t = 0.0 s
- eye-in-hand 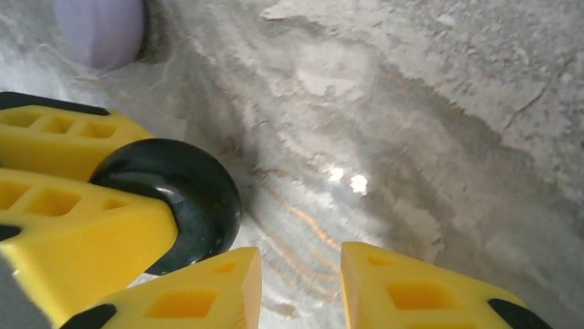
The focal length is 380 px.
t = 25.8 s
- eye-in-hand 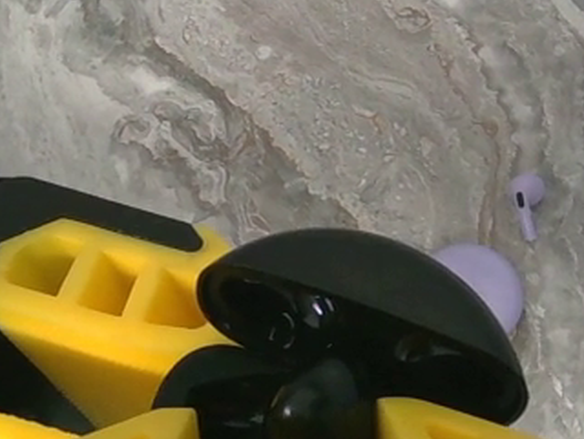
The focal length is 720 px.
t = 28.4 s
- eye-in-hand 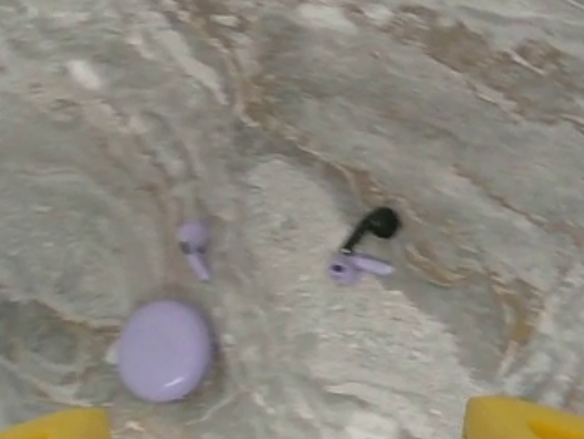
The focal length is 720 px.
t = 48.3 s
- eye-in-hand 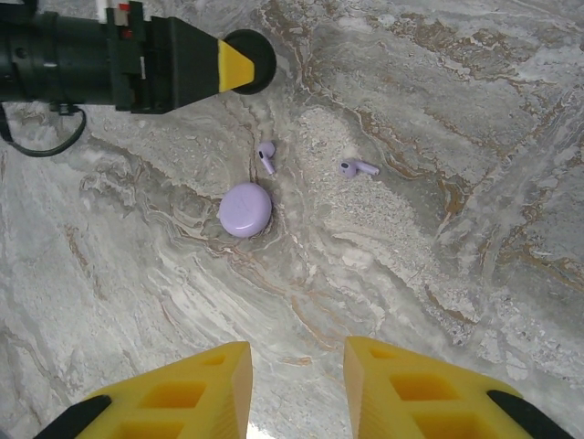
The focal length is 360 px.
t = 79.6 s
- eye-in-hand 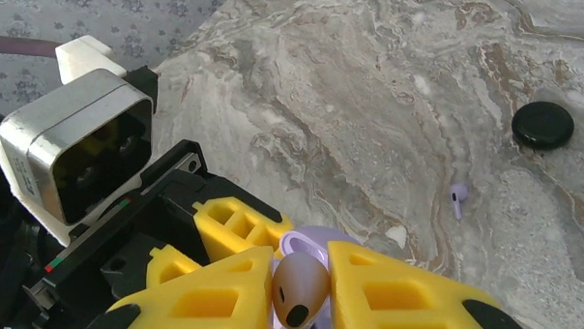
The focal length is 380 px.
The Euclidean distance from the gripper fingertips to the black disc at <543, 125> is 13 inches.
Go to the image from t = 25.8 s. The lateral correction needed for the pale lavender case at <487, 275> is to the right.
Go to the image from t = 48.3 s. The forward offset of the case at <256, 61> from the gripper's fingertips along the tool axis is 9 inches.
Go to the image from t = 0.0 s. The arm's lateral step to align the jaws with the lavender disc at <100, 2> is 3 inches left.
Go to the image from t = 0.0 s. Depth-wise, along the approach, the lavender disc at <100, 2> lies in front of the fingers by 3 inches.
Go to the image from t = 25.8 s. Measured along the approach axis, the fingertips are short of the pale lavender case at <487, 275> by 8 inches.
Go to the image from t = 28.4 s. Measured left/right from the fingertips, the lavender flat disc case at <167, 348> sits 2 inches left.
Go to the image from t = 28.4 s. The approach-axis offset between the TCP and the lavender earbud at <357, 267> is 9 inches.
